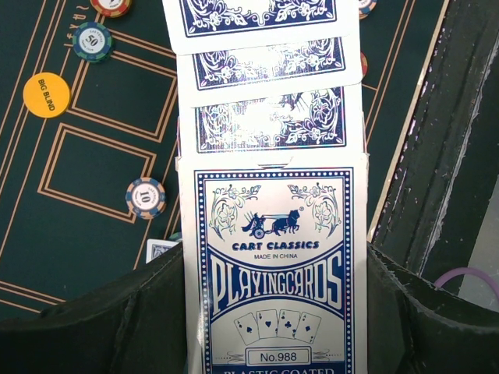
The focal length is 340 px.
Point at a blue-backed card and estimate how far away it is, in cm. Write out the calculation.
Location: (211, 25)
Edges: (168, 27), (358, 27)
Span in the image = 358 − 168 = 190 px
Real span ≈ 6.5 cm
Depth = focal length × real span / span in the image = 340 × 6.5 / 190 = 11.6 cm
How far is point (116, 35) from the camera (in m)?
0.36
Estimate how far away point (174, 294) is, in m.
0.10
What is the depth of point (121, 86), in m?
0.36
